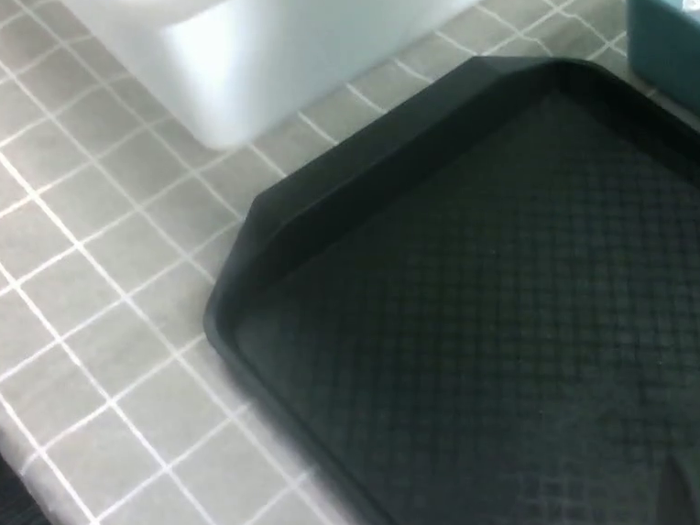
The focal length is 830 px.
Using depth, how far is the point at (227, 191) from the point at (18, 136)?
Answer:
approximately 139 mm
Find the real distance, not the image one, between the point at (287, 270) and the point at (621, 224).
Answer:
approximately 197 mm
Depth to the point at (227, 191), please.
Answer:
approximately 511 mm
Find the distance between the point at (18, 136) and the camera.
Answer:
approximately 543 mm
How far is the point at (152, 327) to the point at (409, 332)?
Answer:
approximately 139 mm
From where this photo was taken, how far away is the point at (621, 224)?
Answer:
approximately 480 mm
